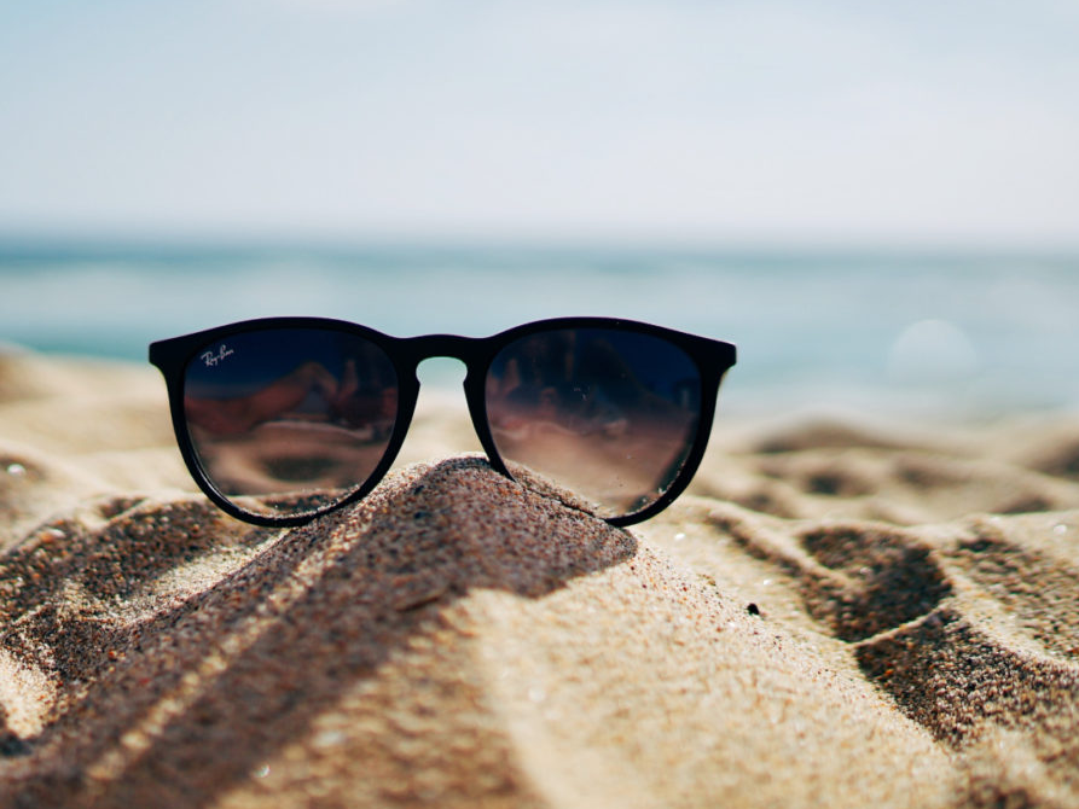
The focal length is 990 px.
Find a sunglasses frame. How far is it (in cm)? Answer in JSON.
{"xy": [410, 391], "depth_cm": 24.2}
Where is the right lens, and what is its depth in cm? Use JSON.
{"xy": [289, 417], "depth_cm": 24.8}
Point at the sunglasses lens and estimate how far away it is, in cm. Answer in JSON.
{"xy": [595, 413], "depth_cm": 24.4}
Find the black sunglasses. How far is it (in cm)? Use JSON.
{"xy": [366, 391], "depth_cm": 24.5}
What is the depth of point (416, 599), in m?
0.181
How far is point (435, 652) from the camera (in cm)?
17.1
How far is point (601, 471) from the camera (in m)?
0.244
